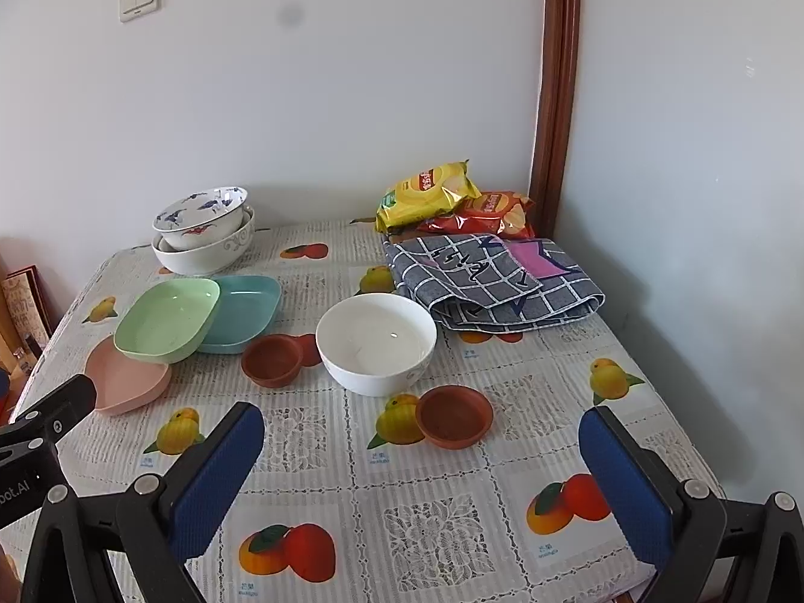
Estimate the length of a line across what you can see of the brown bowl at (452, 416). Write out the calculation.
Real size ≈ 7.0 cm
Opposite edges: (416, 417), (493, 417)
Size in the image = 493 - 416 = 77 px
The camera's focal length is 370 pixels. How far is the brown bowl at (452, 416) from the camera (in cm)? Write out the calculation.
Distance = focal length · real size / size in the image = 370 · 7.0 / 77 = 33.6 cm
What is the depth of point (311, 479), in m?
0.293
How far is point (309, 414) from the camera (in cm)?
35.4
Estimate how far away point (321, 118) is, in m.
0.607
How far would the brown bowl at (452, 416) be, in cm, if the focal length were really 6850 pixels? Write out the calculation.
Distance = focal length · real size / size in the image = 6850 · 7.0 / 77 = 622.7 cm
